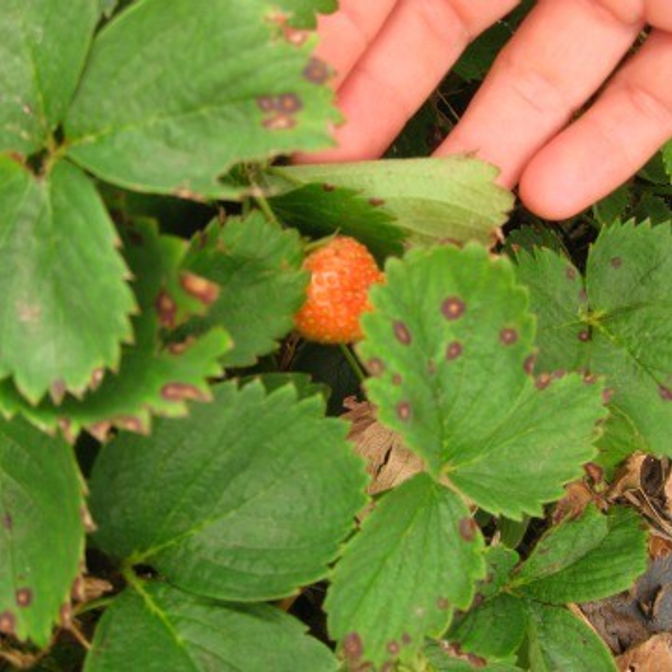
Prompt: Do you know how wide the strawberry leaf located at (232, 495) is (inches)?
Response: 1.8 inches.

Prompt: Tell me the actual length of the strawberry located at (336, 292). [inches]
Response: 0.9 inches.

Prompt: Give the depth of the strawberry leaf located at (232, 495) relative to the camera. [inches]
Response: 13.1 inches.

Prompt: Distance between the strawberry leaf located at (232, 495) and the dried brown leaf located at (379, 448) please
[inches]
Response: 2.5 inches.

